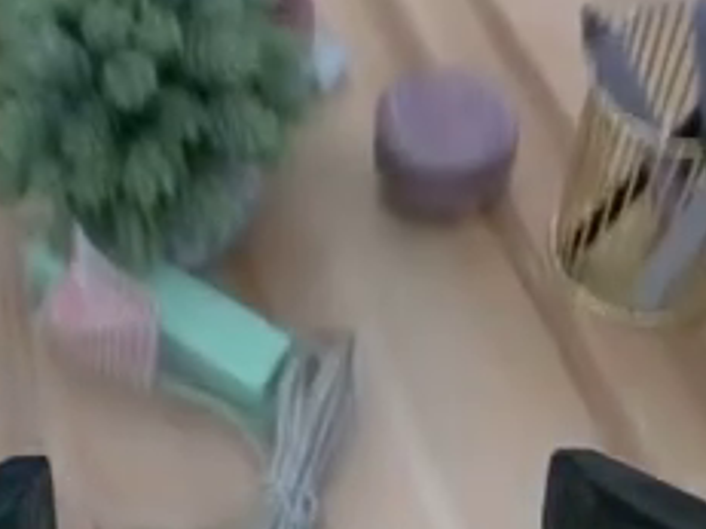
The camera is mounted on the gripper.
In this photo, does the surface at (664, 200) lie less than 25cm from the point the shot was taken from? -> No.
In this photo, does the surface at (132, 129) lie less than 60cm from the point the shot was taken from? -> Yes.
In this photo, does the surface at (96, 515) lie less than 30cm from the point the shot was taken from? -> No.
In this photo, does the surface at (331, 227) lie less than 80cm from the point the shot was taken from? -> Yes.
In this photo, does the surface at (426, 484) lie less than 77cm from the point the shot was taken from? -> Yes.
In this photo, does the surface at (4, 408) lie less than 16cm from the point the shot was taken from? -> No.
